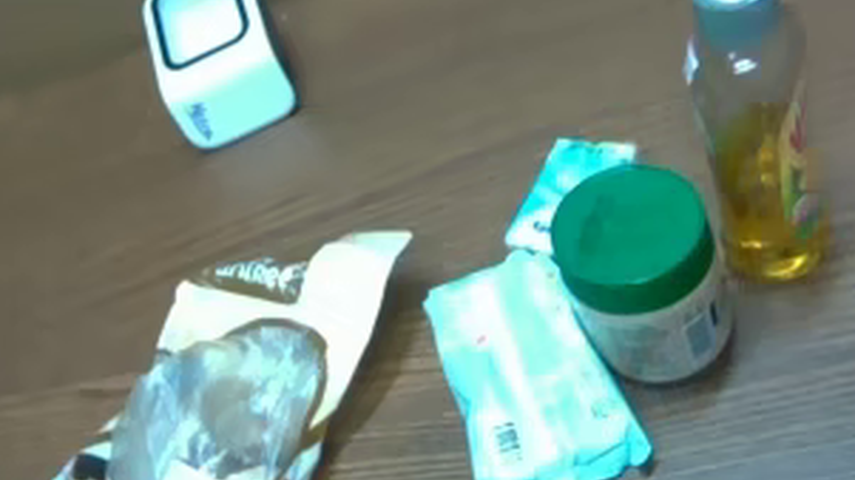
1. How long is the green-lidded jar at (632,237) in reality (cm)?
Around 9.9 centimeters
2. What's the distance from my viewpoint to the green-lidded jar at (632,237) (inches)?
Around 15.2 inches
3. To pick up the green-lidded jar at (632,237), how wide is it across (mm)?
Around 62 millimeters
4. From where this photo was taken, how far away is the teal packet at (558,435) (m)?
Around 0.412 meters
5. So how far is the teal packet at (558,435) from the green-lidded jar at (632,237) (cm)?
Around 9.7 centimeters
